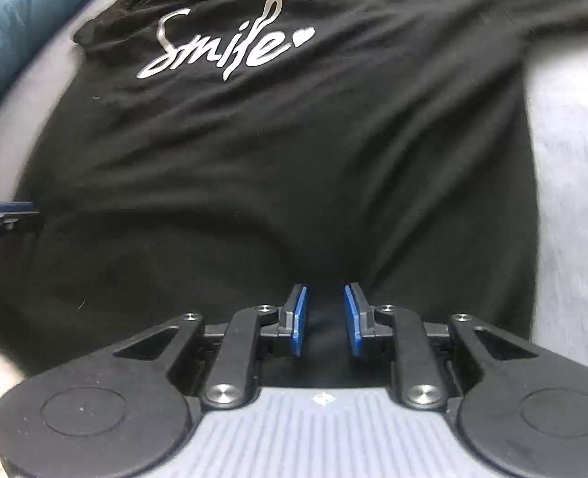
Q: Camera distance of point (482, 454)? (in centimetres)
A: 4.3 cm
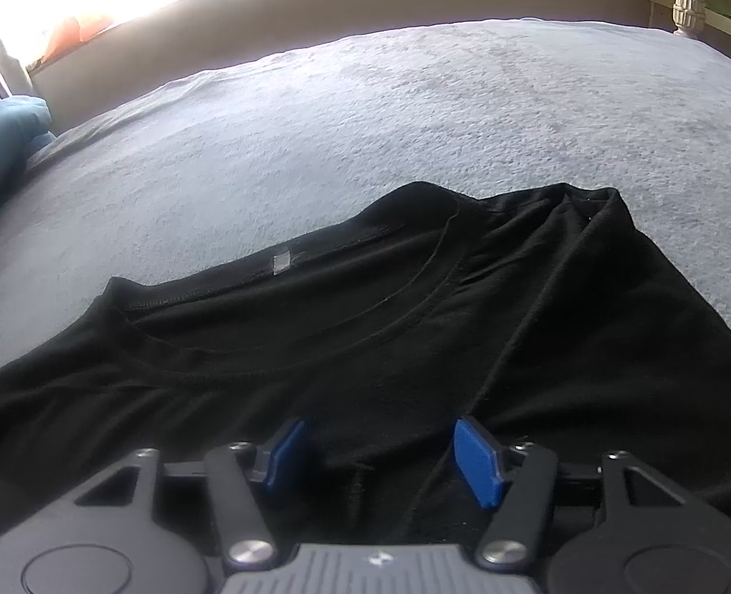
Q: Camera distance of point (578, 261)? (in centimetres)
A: 17.5 cm
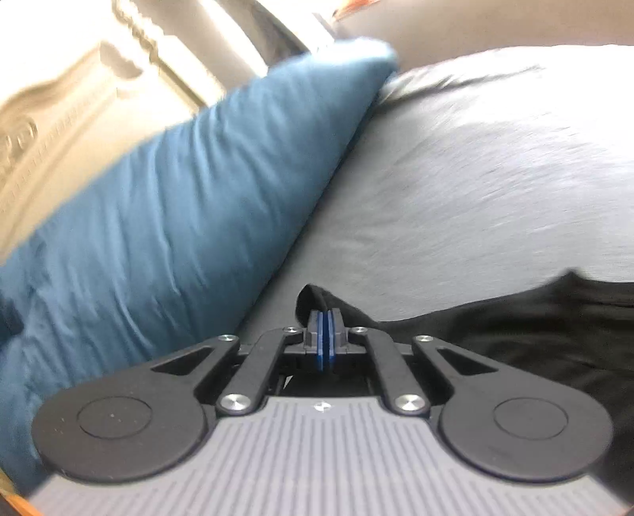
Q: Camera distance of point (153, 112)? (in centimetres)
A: 82.6 cm
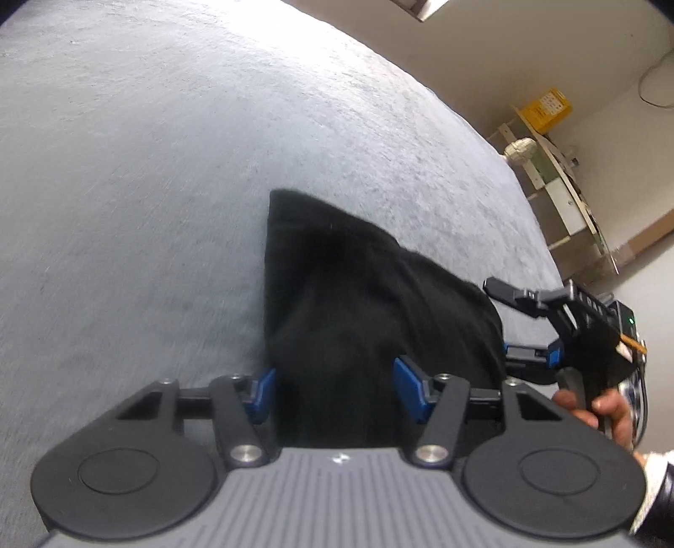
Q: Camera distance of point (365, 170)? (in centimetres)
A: 27.1 cm
